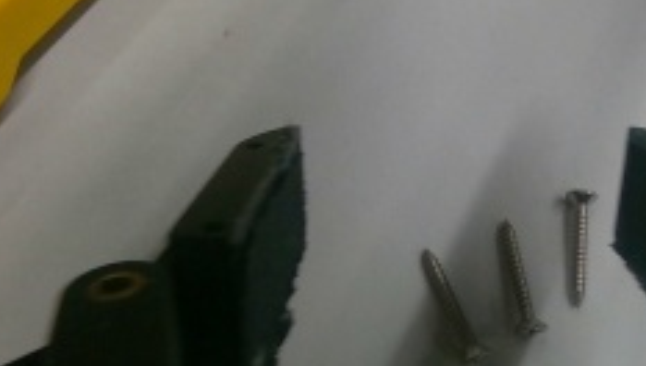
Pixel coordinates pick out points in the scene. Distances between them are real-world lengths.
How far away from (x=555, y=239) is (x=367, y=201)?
43mm

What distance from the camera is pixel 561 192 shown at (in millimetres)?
133

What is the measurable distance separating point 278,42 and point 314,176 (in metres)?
0.037

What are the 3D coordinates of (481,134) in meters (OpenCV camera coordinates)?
(0.038, -0.012, 0.139)

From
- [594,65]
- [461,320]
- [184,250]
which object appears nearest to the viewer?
[184,250]

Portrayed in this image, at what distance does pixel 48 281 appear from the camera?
0.430 feet

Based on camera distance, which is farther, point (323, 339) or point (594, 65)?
point (594, 65)

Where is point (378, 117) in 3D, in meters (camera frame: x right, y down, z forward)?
(0.013, -0.016, 0.142)

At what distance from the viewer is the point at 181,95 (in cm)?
14.6

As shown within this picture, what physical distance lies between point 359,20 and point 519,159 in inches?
2.13

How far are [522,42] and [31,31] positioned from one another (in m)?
0.115

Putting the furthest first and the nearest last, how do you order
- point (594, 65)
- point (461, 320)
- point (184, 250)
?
1. point (594, 65)
2. point (461, 320)
3. point (184, 250)

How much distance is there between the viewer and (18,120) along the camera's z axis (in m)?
0.145

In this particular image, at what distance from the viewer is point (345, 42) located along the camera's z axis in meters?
0.150

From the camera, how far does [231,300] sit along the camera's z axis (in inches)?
2.77

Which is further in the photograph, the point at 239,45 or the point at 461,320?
the point at 239,45

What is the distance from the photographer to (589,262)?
0.127 meters

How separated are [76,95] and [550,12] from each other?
120 millimetres

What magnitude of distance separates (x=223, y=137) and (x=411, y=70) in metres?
0.048

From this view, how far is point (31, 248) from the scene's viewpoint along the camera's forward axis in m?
0.134

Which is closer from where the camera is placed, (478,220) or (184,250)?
(184,250)

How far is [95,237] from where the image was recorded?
13.4 cm

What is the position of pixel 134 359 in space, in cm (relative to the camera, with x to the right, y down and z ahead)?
(-1.7, 1.6, 5.9)
